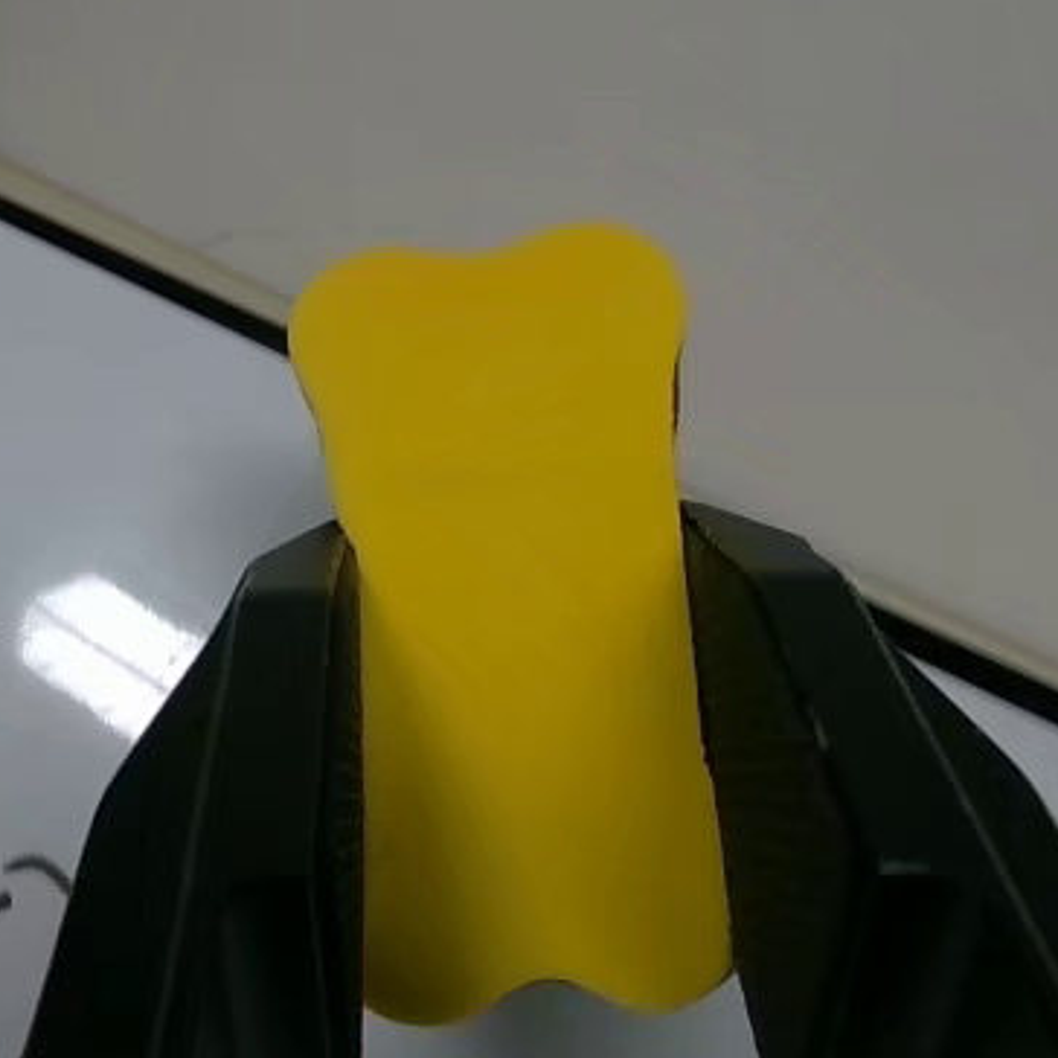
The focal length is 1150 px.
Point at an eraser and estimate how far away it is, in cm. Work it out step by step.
Pixel: (515, 629)
Endpoints: (482, 250), (536, 983)
Span in the image = sqrt((536 - 482)^2 + (983 - 250)^2) = 735 px
Real span ≈ 6.3 cm
Depth = focal length * real span / span in the image = 1150 * 6.3 / 735 = 9.9 cm
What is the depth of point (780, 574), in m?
0.083
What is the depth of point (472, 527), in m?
0.096
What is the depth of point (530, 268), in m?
0.106
